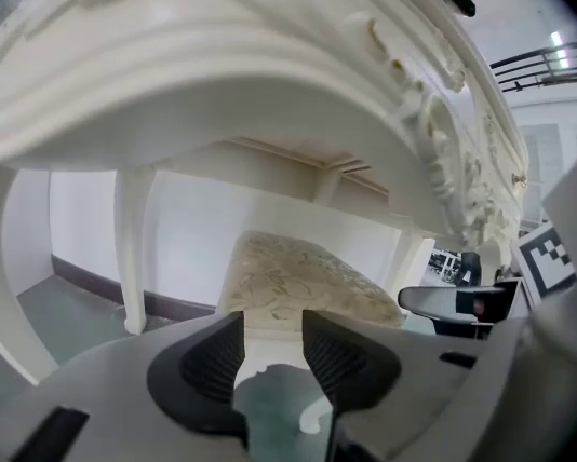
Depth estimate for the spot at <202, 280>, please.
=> around 49.5 cm
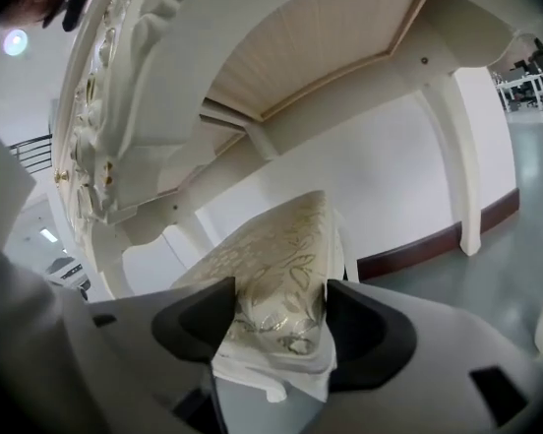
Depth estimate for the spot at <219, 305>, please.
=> around 7.5 cm
